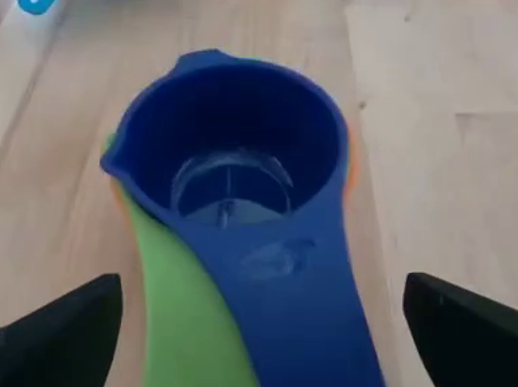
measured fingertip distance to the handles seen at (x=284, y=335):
1.3 centimeters
